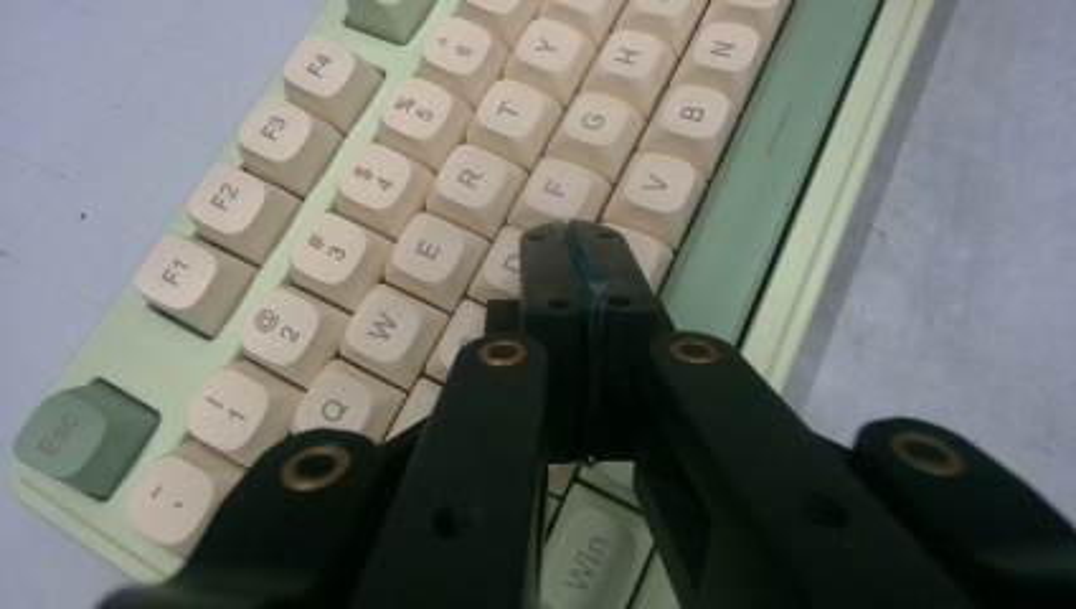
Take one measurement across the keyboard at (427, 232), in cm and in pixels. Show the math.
Actual span ≈ 19.3 cm
Edge pixels: (92, 337), (897, 87)
Span in the image = √((897 − 92)² + (337 − 87)²) = 843 px
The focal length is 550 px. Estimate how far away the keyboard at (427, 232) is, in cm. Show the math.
Distance = focal length × actual span ÷ span in the image = 550 × 19.3 ÷ 843 = 12.6 cm
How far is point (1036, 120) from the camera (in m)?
0.138
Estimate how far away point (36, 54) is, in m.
0.203
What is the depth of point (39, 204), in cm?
18.0
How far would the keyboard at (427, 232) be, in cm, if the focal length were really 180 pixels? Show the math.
Distance = focal length × actual span ÷ span in the image = 180 × 19.3 ÷ 843 = 4.1 cm
